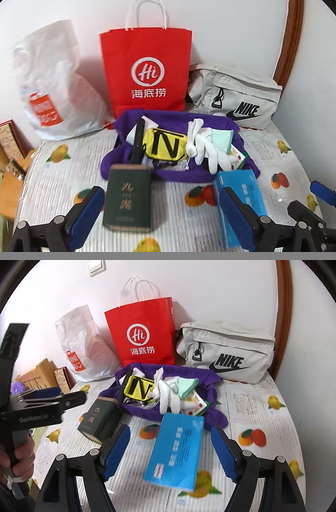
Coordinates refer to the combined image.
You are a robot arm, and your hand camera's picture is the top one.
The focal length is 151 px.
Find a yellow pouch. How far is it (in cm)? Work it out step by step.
Pixel: (165, 146)
Edge pixels: (142, 143), (185, 146)
Apparent size = √((185 - 142)² + (146 - 143)²) = 43 px
Actual size ≈ 10.1 cm
Distance from the camera = focal length × actual size / apparent size = 151 × 10.1 / 43 = 35.5 cm
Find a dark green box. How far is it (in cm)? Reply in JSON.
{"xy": [128, 198], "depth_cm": 23.6}
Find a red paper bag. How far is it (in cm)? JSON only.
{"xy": [146, 72], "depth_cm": 35.5}
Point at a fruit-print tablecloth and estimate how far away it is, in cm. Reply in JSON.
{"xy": [179, 248], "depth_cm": 23.3}
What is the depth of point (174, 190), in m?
0.315
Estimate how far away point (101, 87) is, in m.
0.460
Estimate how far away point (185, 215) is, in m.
0.280
